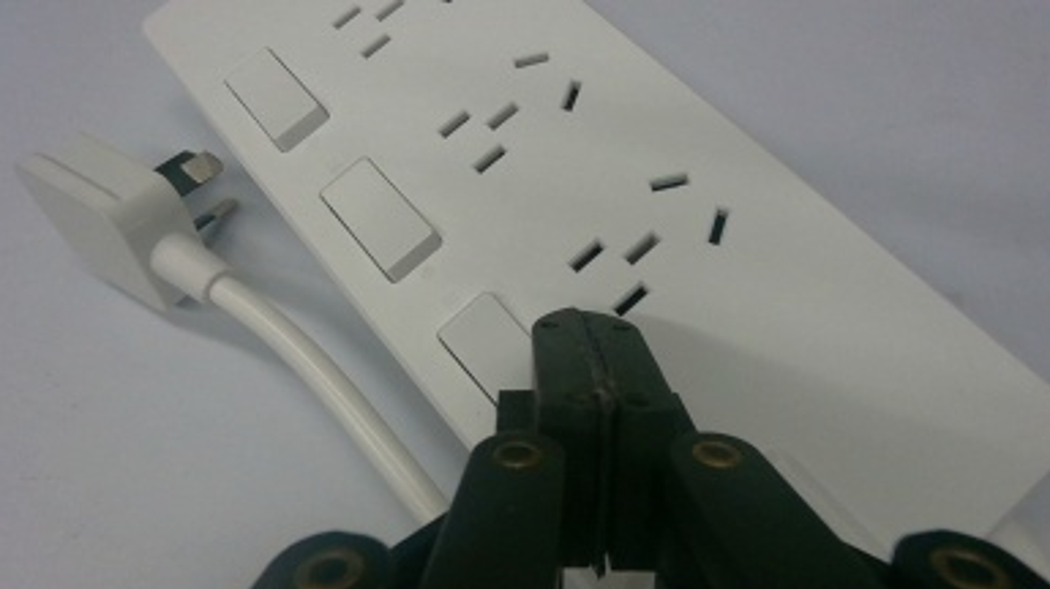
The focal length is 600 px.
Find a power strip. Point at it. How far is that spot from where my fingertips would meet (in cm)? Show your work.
Where the fingertips would meet: pixel (574, 360), depth ≈ 11.2 cm
Power strip: pixel (503, 175), depth ≈ 12.7 cm
Ahead = object depth - fingertip depth = 12.7 - 11.2 = 1.5 cm
Right of the fingertips ≈ -1.4 cm
Down from the fingertips ≈ -3.9 cm
Total distance = √(ahead² + right² + down²) = √(1.5² + (-1.4)² + (-3.9)²) = 4.4 cm
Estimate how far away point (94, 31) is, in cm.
19.0
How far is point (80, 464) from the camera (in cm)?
14.8
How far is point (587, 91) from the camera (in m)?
0.130
